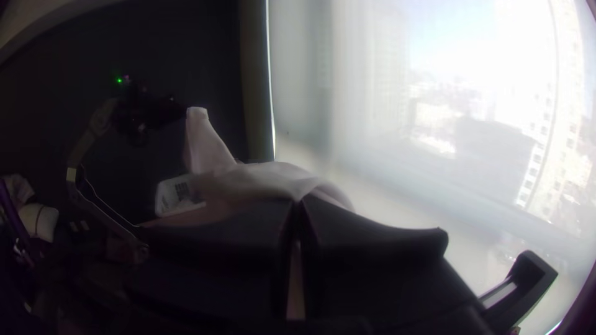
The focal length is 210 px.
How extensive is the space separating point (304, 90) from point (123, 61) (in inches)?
56.23

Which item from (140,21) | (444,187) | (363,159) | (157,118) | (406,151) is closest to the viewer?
(157,118)

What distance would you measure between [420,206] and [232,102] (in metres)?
1.572

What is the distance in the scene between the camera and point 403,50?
58.3 centimetres

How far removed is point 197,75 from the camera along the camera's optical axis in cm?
150.7

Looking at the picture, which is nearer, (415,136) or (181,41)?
(415,136)

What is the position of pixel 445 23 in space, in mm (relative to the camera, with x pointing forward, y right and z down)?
(429, 420, -340)

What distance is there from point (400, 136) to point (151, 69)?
169.7 cm

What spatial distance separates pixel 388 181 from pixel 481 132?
0.393 m

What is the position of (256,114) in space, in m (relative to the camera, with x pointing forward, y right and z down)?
(1.573, -0.314, -0.208)

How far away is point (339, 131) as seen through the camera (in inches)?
35.57

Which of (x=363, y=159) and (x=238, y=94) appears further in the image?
(x=238, y=94)

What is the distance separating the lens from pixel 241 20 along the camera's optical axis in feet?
5.033

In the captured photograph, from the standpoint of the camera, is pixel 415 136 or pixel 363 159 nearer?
pixel 415 136

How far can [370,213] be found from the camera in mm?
827

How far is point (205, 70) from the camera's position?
1529 millimetres

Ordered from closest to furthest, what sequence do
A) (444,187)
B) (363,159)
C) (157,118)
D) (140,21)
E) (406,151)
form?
(157,118), (444,187), (406,151), (363,159), (140,21)

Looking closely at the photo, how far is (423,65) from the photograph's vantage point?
1.767ft

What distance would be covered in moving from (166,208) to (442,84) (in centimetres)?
125.7

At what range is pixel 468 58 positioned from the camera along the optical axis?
0.405 meters

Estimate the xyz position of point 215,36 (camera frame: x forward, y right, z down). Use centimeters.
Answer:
(149.6, -68.1, -86.1)

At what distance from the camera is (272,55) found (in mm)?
1249

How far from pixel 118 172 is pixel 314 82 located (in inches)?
57.54
